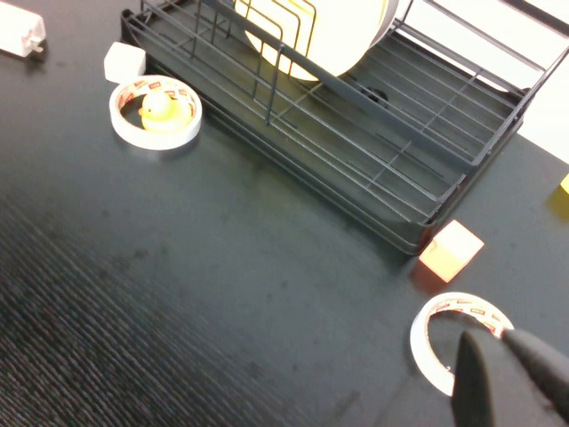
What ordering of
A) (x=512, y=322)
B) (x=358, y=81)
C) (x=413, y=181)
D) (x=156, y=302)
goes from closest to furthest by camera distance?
(x=156, y=302) < (x=512, y=322) < (x=413, y=181) < (x=358, y=81)

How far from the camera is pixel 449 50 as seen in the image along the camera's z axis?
2.343 ft

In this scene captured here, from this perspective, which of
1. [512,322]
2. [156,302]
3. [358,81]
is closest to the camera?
[156,302]

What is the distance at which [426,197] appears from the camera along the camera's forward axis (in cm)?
56.2

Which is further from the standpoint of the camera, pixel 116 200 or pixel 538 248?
pixel 538 248

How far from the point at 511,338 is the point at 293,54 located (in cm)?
44.8

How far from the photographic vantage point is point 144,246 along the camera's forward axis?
48.1 centimetres

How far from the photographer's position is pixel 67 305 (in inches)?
17.18

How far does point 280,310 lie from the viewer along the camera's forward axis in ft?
1.542

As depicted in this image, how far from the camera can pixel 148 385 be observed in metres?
0.412

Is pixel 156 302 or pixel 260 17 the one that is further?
pixel 260 17

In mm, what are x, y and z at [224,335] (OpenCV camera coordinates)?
(-48, 91, 447)

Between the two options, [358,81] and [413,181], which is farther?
[358,81]

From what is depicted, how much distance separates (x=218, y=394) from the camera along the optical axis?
41.8 centimetres

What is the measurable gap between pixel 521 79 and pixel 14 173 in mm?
595

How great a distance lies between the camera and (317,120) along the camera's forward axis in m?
0.598

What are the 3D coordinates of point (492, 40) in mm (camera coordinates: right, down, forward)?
(261, -231, 678)

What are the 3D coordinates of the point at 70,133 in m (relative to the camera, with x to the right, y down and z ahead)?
(-0.211, -0.091, 0.541)

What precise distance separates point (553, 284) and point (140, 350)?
405 mm

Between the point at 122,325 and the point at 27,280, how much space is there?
8.7 cm

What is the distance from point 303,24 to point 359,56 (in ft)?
0.235

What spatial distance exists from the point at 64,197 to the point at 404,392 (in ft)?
1.134

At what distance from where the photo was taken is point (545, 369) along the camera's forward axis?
0.313ft
